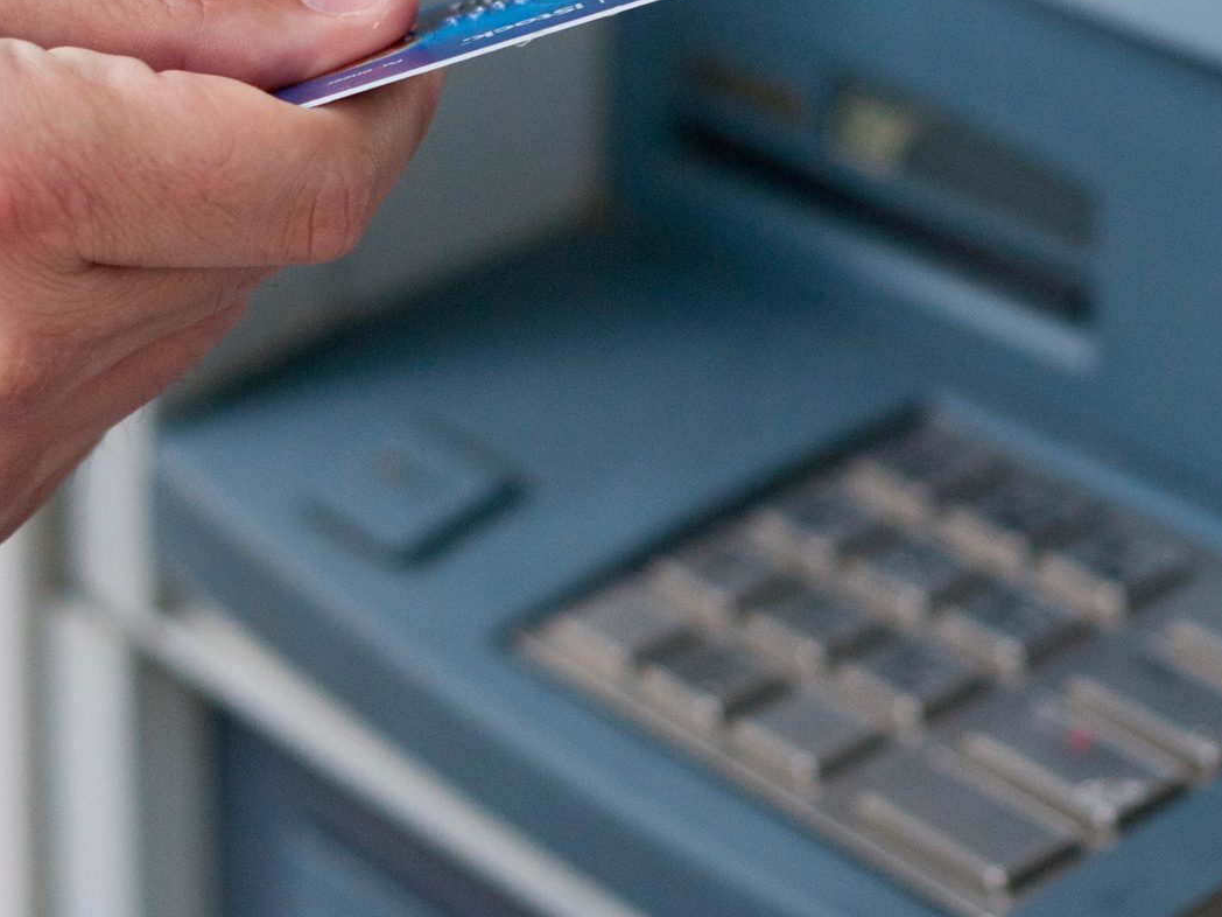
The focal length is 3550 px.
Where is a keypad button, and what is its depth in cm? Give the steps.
Location: (950, 821)
Edges: (845, 772), (1048, 866)
Apparent size = √((1048 - 845)² + (866 - 772)²) = 224 px
Physical size ≈ 3.5 cm
Distance = focal length · physical size / apparent size = 3550 · 3.5 / 224 = 55.5 cm
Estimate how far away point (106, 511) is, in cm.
70.7
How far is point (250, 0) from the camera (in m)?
0.510
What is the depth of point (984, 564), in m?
0.631
